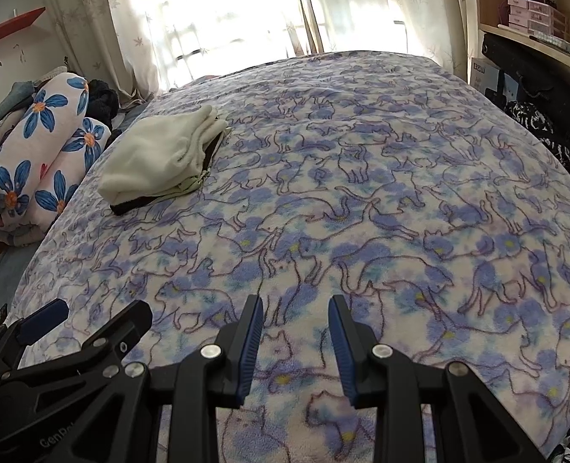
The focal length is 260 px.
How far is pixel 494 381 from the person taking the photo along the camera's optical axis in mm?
169

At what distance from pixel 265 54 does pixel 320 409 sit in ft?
4.972

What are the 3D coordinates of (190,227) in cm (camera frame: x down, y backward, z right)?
(-0.7, -43.8, -16.7)

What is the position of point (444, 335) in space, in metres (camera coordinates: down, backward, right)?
(0.112, -0.226, 0.171)

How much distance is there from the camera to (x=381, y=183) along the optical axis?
0.418m

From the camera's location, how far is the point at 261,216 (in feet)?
1.370

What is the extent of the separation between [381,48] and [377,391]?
154.1cm

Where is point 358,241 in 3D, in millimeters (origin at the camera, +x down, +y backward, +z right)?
(13, -345, 100)

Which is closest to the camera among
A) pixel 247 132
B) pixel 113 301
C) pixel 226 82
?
pixel 113 301

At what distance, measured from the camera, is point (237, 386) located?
69 mm

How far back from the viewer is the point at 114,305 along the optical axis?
348 mm

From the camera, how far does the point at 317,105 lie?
65.4cm

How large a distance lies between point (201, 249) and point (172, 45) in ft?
4.634

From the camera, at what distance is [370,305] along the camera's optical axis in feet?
0.903

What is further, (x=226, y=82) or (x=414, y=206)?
(x=226, y=82)

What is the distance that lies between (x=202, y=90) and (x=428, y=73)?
966 millimetres

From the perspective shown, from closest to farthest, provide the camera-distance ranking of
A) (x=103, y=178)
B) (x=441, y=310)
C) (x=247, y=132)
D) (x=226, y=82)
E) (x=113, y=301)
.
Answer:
(x=441, y=310)
(x=113, y=301)
(x=103, y=178)
(x=247, y=132)
(x=226, y=82)

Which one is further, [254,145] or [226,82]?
[226,82]

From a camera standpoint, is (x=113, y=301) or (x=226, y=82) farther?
(x=226, y=82)

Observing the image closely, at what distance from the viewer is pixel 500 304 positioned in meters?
0.223

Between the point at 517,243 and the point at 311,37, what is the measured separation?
1.326 m

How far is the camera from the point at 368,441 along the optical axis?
0.169 meters

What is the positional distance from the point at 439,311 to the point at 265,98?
758mm
